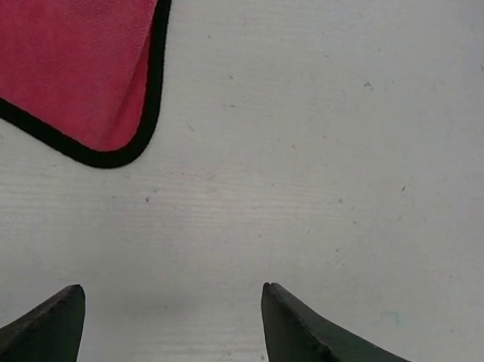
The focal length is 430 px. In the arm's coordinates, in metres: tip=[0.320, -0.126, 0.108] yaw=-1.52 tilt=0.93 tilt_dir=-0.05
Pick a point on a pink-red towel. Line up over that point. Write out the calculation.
Pink-red towel: at (50, 41)
Spot straight below the gripper: (158, 275)
Gap right in the picture ≈ -0.062 m
Gap up in the picture ≈ 0.132 m
Picture right, in the arm's axes = (cos(yaw), sin(yaw)) = (cos(-1.52), sin(-1.52)) = (0.051, -0.999)
Picture up, in the arm's axes = (-sin(yaw), cos(yaw)) = (0.999, 0.051)
Move = gap right · picture right + gap up · picture up = -0.062 · (0.051, -0.999) + 0.132 · (0.999, 0.051) = (0.129, 0.069) m
Goal = tip + move = (0.320, -0.126) + (0.129, 0.069) = (0.449, -0.057) m
Distance to move = √(0.129² + 0.069²) = 0.146 m
Lined up already (within 0.02 m)? 0.146 ≥ 0.02, so no
